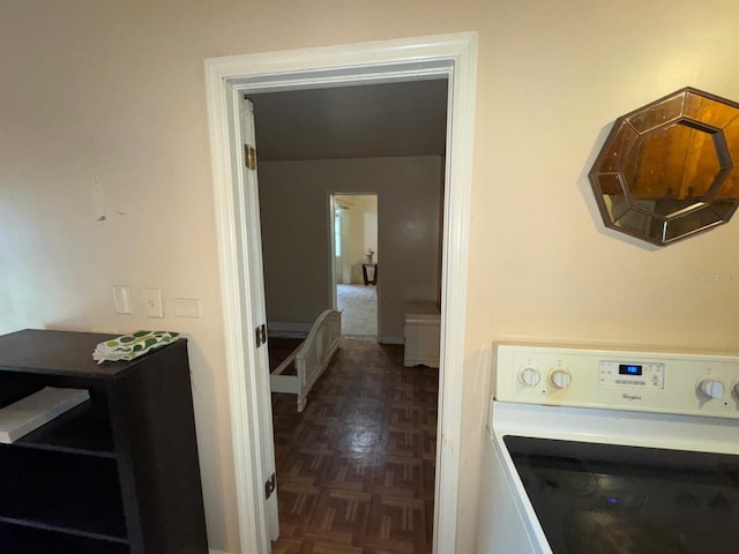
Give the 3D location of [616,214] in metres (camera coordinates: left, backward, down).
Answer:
(-0.74, -0.95, -0.19)

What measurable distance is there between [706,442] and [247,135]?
181 cm

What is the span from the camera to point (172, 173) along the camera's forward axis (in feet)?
3.79

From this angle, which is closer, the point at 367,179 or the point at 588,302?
the point at 588,302

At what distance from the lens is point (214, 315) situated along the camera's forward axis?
1.22 metres

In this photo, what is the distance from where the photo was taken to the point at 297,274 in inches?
181

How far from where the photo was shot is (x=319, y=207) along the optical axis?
4340 mm

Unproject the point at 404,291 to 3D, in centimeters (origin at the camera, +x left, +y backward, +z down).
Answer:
(-47, -423, 19)

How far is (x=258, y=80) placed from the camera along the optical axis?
1070 mm

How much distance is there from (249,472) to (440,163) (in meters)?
3.63

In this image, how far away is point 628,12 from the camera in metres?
0.86

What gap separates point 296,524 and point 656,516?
1550 millimetres

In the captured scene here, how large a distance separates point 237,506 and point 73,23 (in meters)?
1.95

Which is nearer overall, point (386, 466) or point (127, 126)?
point (127, 126)

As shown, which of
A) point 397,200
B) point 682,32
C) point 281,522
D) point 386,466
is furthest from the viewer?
point 397,200

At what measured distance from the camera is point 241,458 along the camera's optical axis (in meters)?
1.29

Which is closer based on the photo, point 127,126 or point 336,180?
point 127,126

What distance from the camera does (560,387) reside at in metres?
0.96

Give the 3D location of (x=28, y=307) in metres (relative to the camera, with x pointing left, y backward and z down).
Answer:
(1.46, -1.35, 0.13)

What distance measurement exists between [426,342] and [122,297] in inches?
108

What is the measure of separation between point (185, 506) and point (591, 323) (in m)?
1.65

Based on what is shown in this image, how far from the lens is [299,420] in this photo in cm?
245

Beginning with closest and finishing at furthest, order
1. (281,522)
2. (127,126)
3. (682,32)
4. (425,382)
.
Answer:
1. (682,32)
2. (127,126)
3. (281,522)
4. (425,382)
